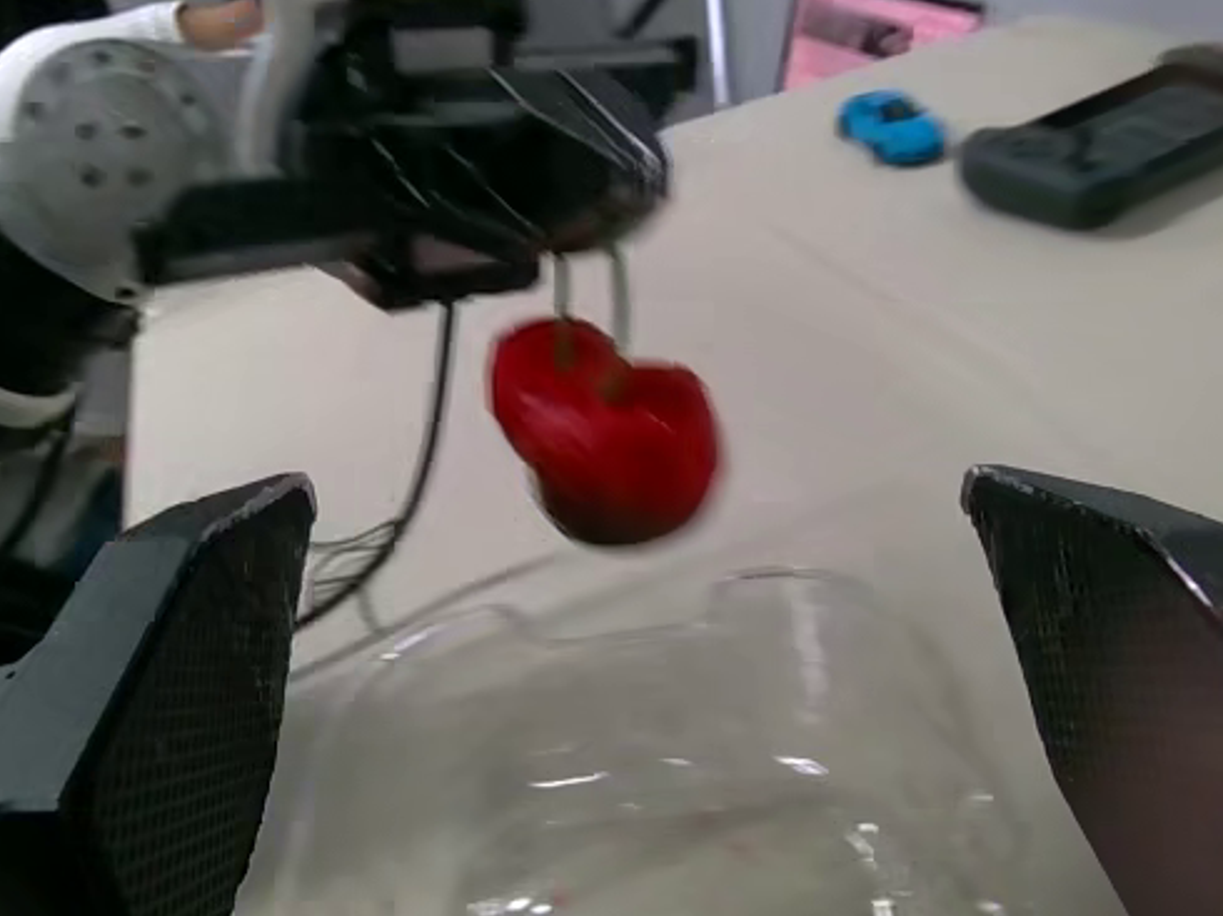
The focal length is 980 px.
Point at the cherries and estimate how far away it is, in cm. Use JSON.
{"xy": [602, 433], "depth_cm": 13.5}
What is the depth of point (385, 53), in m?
0.18
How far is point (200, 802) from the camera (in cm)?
7.0
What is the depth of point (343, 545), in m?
0.41
